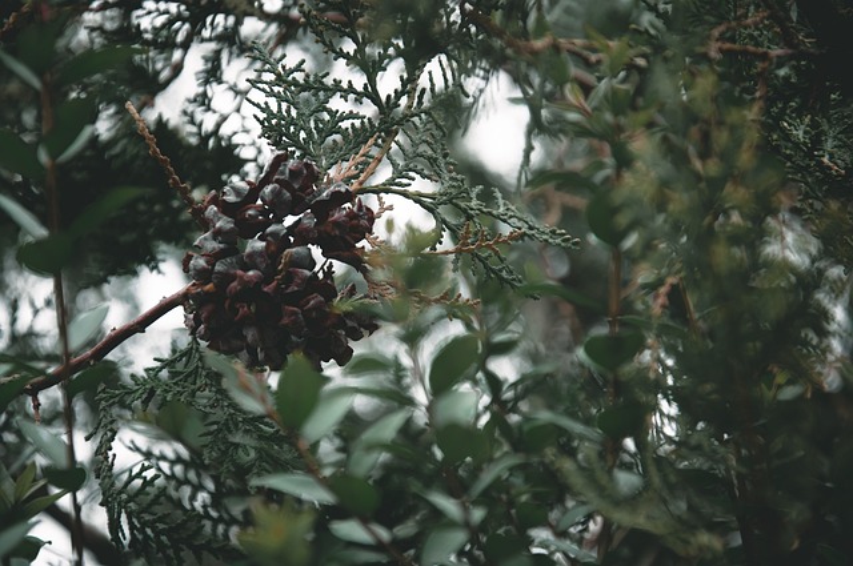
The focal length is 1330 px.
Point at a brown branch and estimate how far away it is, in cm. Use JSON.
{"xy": [167, 167], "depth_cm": 49.3}
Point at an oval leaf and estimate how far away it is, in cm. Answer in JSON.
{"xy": [95, 61], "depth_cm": 42.8}
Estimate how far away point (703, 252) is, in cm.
42.1
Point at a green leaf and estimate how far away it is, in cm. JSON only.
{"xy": [563, 294], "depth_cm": 47.6}
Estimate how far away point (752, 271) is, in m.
0.421
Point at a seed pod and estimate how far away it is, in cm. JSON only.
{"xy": [279, 267], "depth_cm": 47.9}
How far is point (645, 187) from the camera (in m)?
0.436
